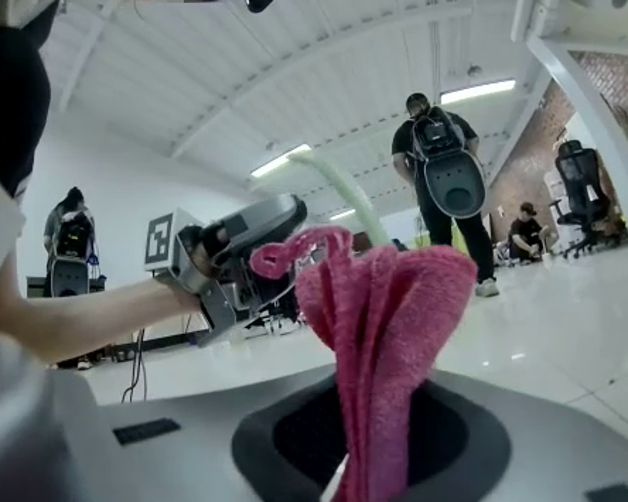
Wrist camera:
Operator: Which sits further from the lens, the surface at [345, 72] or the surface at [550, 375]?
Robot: the surface at [345, 72]
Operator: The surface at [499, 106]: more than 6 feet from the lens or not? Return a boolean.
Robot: true
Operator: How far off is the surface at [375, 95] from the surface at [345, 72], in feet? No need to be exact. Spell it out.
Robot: two feet
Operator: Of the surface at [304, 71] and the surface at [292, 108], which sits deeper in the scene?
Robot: the surface at [292, 108]
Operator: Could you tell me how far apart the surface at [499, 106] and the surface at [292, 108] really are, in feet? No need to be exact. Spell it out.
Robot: twelve feet
